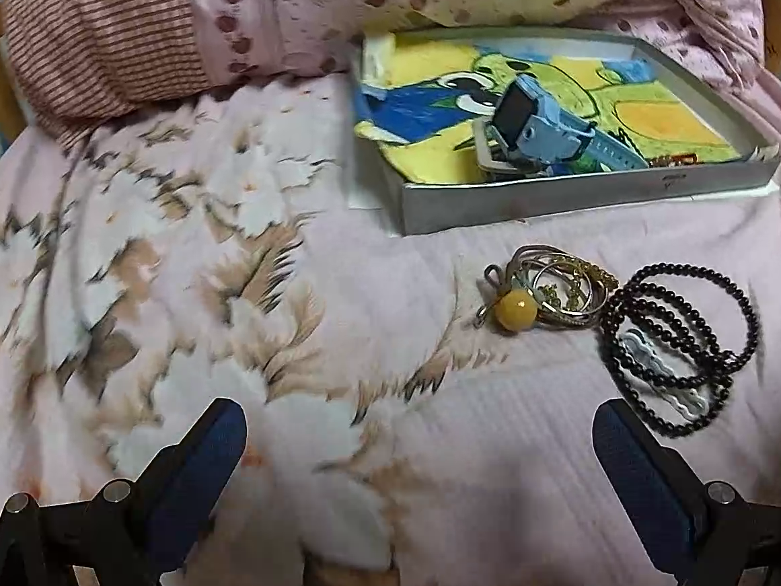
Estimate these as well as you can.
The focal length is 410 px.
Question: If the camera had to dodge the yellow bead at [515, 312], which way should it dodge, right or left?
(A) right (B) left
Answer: B

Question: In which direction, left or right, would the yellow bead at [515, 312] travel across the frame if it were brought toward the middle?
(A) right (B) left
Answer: B

